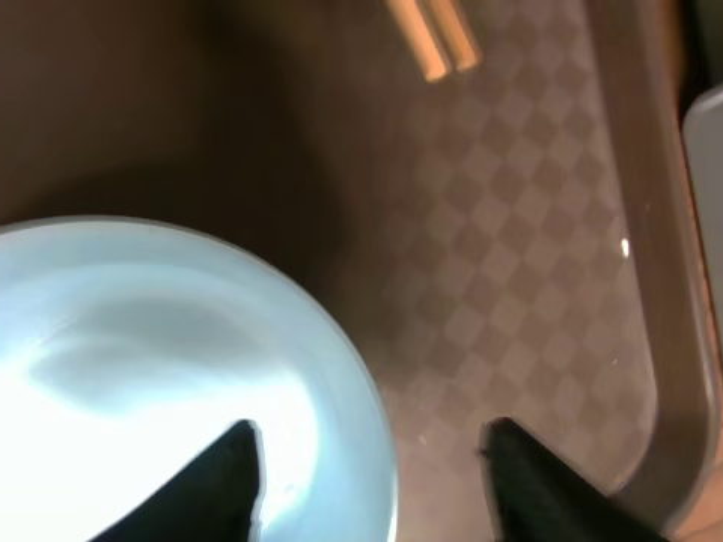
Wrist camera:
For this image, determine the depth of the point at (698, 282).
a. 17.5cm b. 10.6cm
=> a.
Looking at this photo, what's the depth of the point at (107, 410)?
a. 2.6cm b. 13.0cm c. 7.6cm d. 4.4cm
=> b.
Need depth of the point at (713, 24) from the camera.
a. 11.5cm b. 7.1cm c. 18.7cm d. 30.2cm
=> c.
